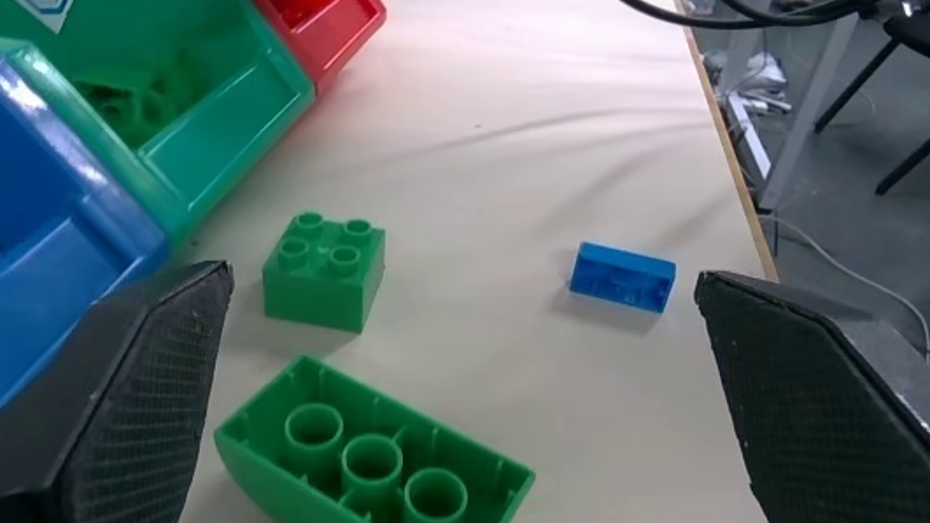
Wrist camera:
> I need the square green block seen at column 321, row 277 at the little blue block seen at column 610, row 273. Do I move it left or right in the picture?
right
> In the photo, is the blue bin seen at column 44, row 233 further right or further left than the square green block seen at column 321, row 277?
left
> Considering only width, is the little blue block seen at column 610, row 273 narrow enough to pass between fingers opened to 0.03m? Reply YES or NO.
YES.
